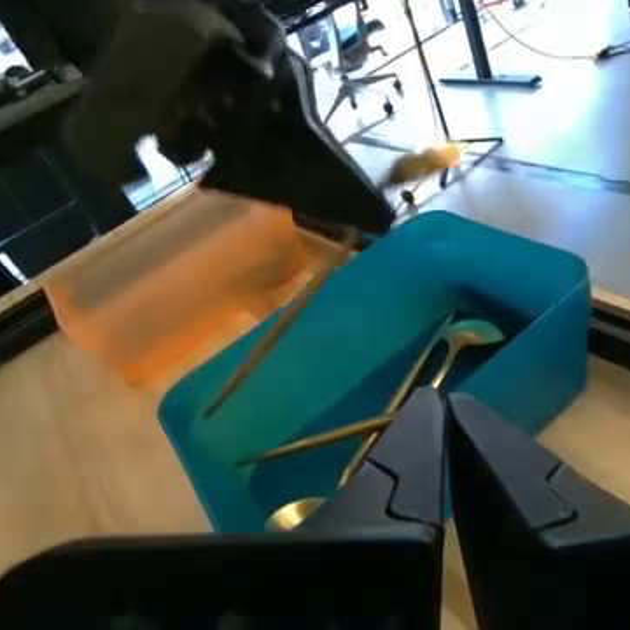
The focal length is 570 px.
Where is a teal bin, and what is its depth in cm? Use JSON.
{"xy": [450, 265], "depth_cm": 33.6}
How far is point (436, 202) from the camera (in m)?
2.34
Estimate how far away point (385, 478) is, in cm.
6.9
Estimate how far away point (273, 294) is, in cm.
44.9
